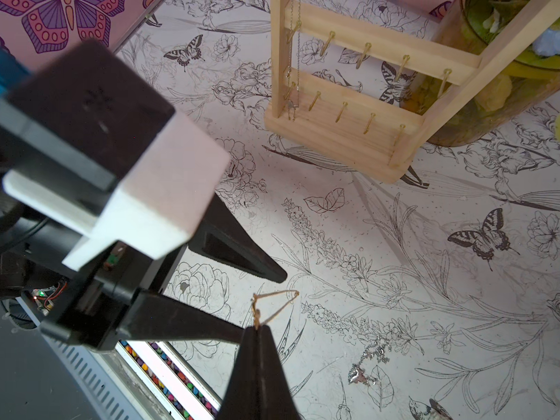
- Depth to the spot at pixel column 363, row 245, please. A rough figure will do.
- Estimated at 0.38m.
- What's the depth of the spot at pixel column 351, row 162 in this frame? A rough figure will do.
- 0.40m or so.
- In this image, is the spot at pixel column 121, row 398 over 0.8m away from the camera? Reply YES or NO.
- NO
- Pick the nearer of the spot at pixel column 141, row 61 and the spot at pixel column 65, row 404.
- The spot at pixel column 65, row 404 is the nearer one.
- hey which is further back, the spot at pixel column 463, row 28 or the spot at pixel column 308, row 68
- The spot at pixel column 308, row 68 is the more distant one.
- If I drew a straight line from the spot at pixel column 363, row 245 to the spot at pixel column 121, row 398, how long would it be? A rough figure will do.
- roughly 0.43m
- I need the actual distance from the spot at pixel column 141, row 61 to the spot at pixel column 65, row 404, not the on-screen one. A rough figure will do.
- Approximately 0.59m.
